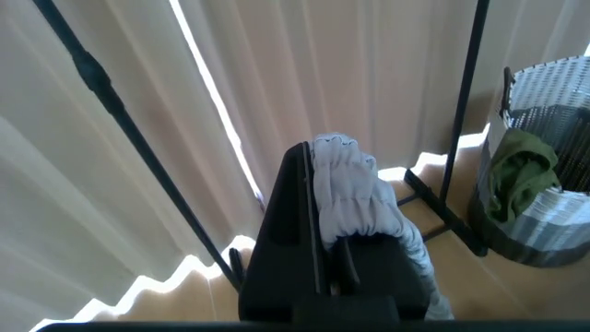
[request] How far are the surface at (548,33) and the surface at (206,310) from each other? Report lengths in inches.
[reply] 58.9 in
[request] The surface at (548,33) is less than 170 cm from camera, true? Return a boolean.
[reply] True
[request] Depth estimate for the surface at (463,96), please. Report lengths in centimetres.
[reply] 75.8 cm
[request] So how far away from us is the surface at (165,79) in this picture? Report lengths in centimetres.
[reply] 68.9 cm
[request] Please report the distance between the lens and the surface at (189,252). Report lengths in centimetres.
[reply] 110.0 cm
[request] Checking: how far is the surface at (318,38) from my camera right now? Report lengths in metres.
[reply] 0.752 m
